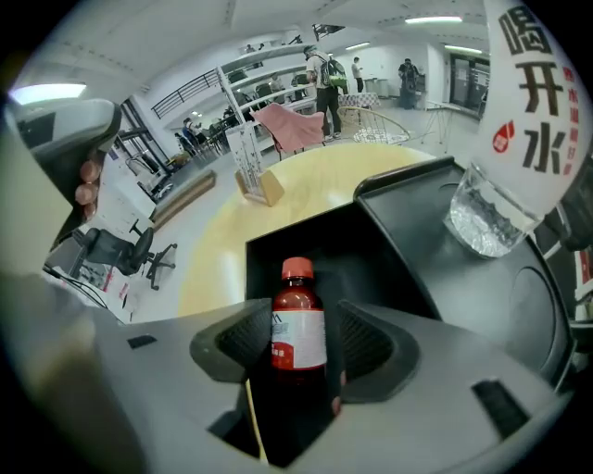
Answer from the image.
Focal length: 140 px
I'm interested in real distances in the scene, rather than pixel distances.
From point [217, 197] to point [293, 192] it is 2.314 m.
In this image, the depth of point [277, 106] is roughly 1.084 m.
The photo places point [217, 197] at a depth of 2.075 m.
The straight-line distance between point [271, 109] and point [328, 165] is 1.425 m.
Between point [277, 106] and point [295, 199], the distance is 1.457 m.
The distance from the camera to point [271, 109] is 1.133 m.
